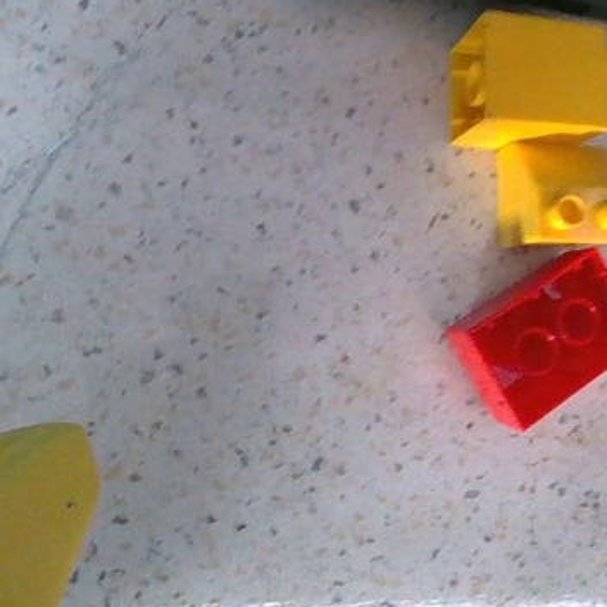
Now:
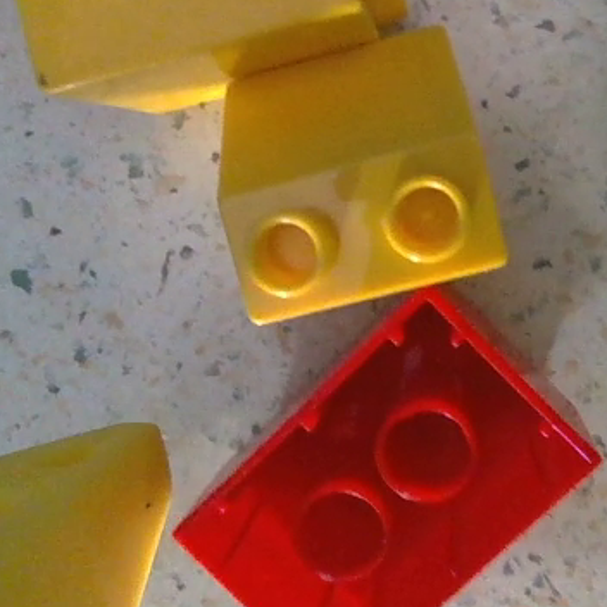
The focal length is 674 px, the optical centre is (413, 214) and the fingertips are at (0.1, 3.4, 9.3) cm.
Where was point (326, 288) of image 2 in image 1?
[574, 231]
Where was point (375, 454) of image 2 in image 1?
[557, 318]
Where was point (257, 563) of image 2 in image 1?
[496, 358]
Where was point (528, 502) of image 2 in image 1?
out of view
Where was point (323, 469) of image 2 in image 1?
[532, 320]
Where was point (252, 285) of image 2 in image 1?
[547, 220]
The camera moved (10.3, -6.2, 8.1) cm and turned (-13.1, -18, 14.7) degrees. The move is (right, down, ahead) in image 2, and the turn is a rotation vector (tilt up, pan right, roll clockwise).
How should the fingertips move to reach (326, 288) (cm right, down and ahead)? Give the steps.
Same point in image 1: (574, 231)
Lens distortion: small
Corrected for the turn = (574, 231) rotated by (13.1, 18, -14.7) degrees = (810, -13)
Parallax in x = 810 - 326 = 484 px
Pixels from centre = 810 - 413 = 397 px
Depth = (focal length * move right - pixels from centre * move ahead) / parallax = (674 * 10.3 - 397 * 8.1) / 484 = (6942.2 - 3215.7) / 484 = 3726.5 / 484 = 7.7 cm
Right of the camera = (x - centre x) * depth / focal length = (326 - 413) * 7.7 / 674 = -1.0 cm
Down from the camera = (y - centre y) * depth / focal length = (288 - 214) * 7.7 / 674 = 0.8 cm
Offset = (right, down, depth) - fingertips = (-1.0, 0.8, 7.7) - (0.1, 3.4, 9.3) = (-1.1, -2.6, -1.6) cm
Between the fingers? no
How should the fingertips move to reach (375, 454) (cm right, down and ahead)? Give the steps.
Same point in image 1: (557, 318)
Lens distortion: small
Corrected for the turn = (557, 318) rotated by (13.1, 18, -14.7) degrees = (805, 92)
Parallax in x = 805 - 375 = 430 px
Pixels from centre = 805 - 413 = 392 px
Depth = (focal length * move right - pixels from centre * move ahead) / parallax = (674 * 10.3 - 392 * 8.1) / 430 = (6942.2 - 3175.2) / 430 = 3767 / 430 = 8.8 cm
Right of the camera = (x - centre x) * depth / focal length = (375 - 413) * 8.8 / 674 = -0.5 cm
Down from the camera = (y - centre y) * depth / focal length = (454 - 214) * 8.8 / 674 = 3.1 cm
Offset = (right, down, depth) - fingertips = (-0.5, 3.1, 8.8) - (0.1, 3.4, 9.3) = (-0.6, -0.3, -0.5) cm
Between the fingers? yes
